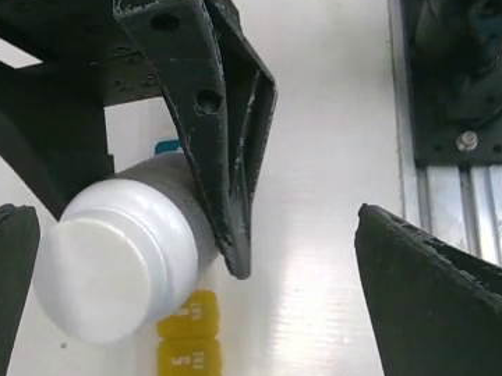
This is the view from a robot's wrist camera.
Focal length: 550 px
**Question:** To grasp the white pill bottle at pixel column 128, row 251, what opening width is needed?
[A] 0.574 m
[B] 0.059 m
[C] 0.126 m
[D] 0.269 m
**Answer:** B

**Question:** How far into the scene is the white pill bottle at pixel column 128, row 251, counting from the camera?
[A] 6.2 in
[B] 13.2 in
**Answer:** A

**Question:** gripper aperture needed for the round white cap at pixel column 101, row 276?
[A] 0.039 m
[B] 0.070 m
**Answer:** A

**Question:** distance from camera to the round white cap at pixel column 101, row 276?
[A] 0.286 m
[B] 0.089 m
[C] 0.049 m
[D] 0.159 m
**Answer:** D

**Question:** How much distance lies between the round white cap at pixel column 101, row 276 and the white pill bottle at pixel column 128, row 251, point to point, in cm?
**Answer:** 1.2 cm.

